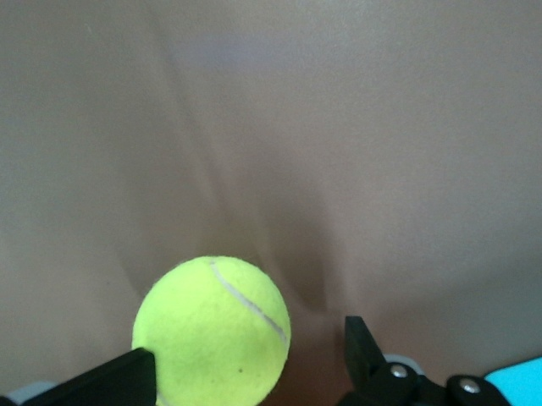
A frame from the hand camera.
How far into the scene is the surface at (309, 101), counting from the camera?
Around 14.7cm.
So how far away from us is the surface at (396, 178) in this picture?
Around 15.1cm.
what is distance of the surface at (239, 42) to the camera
Around 14.5cm.
